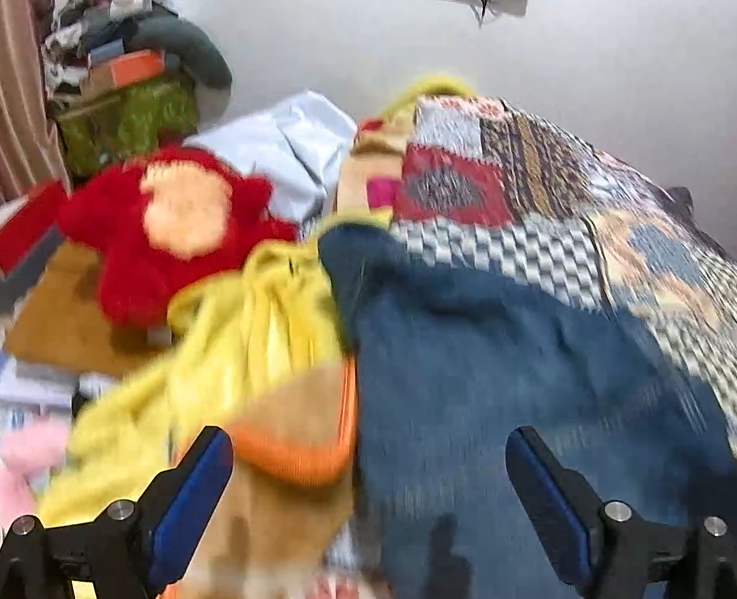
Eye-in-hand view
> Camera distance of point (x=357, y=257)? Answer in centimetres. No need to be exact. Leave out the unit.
26
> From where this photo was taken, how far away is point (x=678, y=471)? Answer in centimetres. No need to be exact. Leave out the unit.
15
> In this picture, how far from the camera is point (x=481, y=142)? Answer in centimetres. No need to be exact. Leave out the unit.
59
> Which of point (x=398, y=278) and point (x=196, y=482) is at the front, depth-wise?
point (x=196, y=482)
